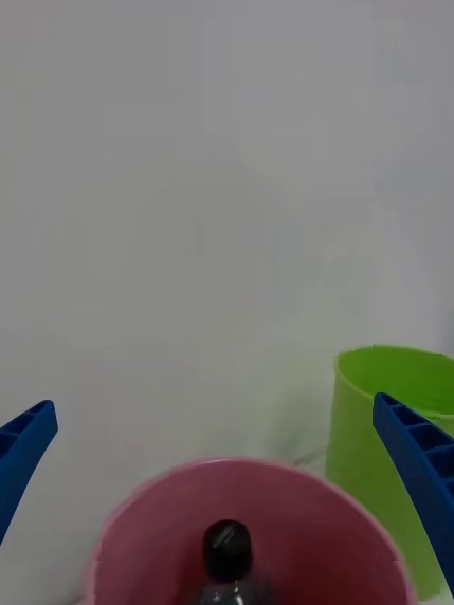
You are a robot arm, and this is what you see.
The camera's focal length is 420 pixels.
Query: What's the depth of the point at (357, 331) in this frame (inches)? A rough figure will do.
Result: 24 in
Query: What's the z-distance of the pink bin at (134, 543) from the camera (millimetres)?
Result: 262 mm
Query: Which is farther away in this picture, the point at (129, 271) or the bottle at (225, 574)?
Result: the point at (129, 271)
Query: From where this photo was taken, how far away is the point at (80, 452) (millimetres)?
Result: 371 mm
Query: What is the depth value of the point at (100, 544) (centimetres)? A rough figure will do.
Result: 22 cm
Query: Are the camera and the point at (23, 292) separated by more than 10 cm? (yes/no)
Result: yes
